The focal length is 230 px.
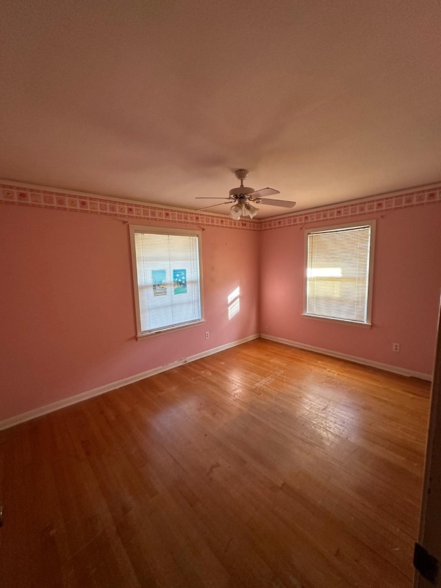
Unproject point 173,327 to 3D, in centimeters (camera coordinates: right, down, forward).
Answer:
(-73, 52, 367)

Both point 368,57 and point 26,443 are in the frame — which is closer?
point 368,57

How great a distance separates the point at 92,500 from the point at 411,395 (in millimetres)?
3339

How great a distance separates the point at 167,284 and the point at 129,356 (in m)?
1.16

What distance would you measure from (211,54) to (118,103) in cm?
60

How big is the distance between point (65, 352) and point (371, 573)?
10.2ft

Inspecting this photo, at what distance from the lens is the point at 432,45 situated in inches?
39.3

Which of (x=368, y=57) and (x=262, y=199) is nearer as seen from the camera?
(x=368, y=57)

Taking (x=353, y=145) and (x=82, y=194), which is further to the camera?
(x=82, y=194)

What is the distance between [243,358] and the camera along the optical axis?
4.01 meters

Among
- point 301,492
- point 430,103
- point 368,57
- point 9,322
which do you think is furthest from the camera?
point 9,322

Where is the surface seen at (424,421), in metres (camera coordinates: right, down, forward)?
(2.03, 1.27, 2.32)

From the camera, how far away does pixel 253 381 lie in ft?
10.5

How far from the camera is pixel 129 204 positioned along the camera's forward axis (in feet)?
10.3

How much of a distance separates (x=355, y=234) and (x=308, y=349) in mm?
2088

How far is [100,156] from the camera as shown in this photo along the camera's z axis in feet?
6.28

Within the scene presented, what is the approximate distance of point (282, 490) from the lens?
5.42ft

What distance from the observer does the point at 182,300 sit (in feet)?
12.3

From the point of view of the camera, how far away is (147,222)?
3.29 m

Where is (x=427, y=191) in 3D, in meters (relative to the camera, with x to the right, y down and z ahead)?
(2.54, -1.26, 2.85)

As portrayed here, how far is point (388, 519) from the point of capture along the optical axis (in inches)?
57.1

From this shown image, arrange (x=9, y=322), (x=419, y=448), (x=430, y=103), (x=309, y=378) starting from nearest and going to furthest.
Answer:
(x=430, y=103) → (x=419, y=448) → (x=9, y=322) → (x=309, y=378)

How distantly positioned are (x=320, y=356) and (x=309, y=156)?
311cm
